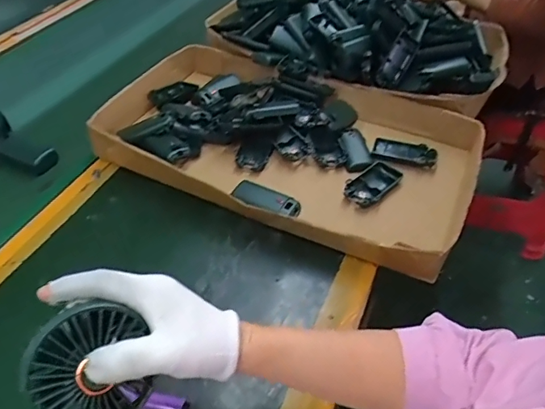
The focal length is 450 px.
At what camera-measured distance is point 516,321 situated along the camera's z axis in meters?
1.36

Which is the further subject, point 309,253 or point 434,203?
point 434,203

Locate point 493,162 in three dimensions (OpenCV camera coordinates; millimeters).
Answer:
(684, -129, 1402)

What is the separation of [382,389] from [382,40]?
0.59 meters

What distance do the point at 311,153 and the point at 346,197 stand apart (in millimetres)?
99

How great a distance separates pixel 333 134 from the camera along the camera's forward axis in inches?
27.84

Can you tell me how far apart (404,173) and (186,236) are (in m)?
0.33

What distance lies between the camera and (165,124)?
0.68m

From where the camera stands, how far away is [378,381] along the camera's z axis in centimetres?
37.3

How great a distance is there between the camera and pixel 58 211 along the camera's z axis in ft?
1.93

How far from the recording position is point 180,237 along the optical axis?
1.929 feet

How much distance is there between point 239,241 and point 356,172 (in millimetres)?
200

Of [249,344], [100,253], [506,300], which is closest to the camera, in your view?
[249,344]

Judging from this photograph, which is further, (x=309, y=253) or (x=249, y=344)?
(x=309, y=253)

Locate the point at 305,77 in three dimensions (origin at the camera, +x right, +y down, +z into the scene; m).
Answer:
(0.054, -0.211, 0.753)

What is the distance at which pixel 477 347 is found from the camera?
370mm

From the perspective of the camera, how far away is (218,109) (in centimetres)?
69.5

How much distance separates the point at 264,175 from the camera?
66.6cm

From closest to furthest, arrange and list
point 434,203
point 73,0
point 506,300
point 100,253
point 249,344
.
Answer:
point 249,344 < point 100,253 < point 434,203 < point 73,0 < point 506,300

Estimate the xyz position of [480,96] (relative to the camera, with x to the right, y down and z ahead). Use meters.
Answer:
(0.318, -0.165, 0.693)

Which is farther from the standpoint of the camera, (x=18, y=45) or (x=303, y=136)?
(x=18, y=45)

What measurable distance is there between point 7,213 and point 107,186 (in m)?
0.13

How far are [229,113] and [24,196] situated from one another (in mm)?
315
